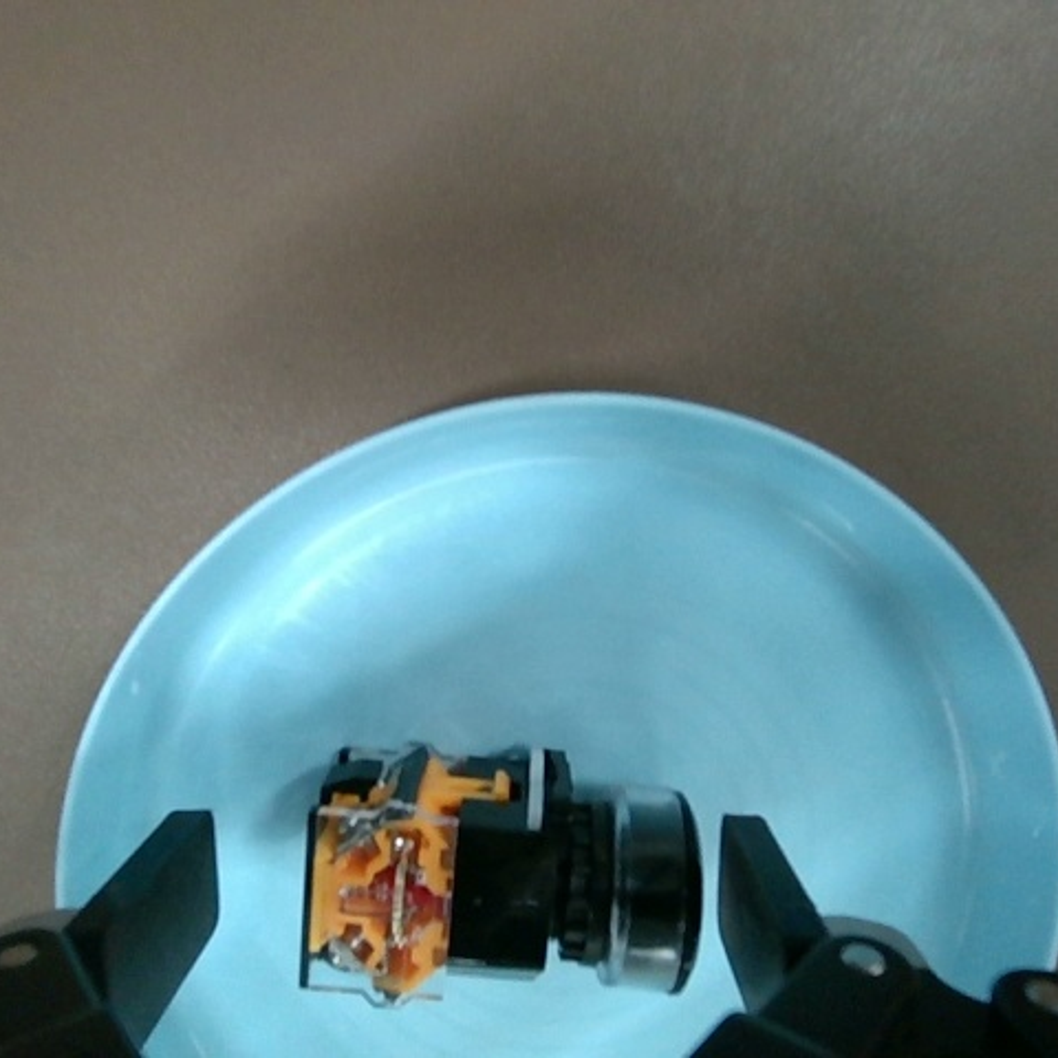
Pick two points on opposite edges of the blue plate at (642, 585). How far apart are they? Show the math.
True size ≈ 17.2 cm
Opposite edges: (89, 726), (1050, 726)
Apparent size = 1050 − 89 = 961 px
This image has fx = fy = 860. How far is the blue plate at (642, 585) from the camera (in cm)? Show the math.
Depth = focal length × true size ÷ apparent size = 860 × 17.2 ÷ 961 = 15.4 cm
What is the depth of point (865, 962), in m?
0.104
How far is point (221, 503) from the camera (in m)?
0.160
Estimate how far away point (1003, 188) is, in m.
0.160
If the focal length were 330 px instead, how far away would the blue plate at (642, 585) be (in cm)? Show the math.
Depth = focal length × true size ÷ apparent size = 330 × 17.2 ÷ 961 = 5.9 cm
